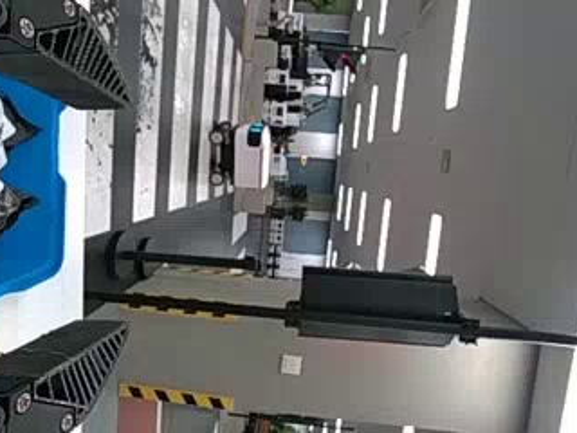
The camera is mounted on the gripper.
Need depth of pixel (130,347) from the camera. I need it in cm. 255.7 cm.
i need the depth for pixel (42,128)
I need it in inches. 17.3 in.
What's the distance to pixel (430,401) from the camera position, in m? 2.547 m.
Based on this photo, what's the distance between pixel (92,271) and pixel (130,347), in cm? 67.9 cm.
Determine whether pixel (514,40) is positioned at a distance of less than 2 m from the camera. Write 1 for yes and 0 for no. 0
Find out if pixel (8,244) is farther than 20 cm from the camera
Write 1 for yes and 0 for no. 1
